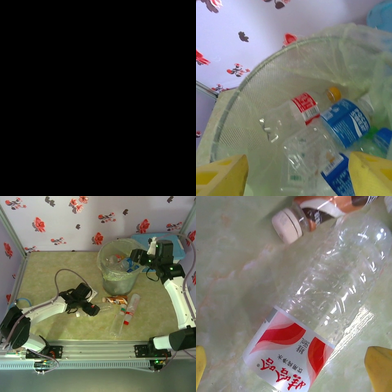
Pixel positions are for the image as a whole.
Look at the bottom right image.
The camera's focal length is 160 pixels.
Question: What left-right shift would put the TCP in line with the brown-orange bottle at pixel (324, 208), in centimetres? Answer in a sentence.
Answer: The TCP must translate sideways to align with the brown-orange bottle at pixel (324, 208), by 3.6 centimetres to the right.

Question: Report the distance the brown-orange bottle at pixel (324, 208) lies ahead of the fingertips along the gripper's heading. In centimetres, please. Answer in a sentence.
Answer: Depth-wise, along the approach, the brown-orange bottle at pixel (324, 208) lies in front of the fingers by 10.3 centimetres.

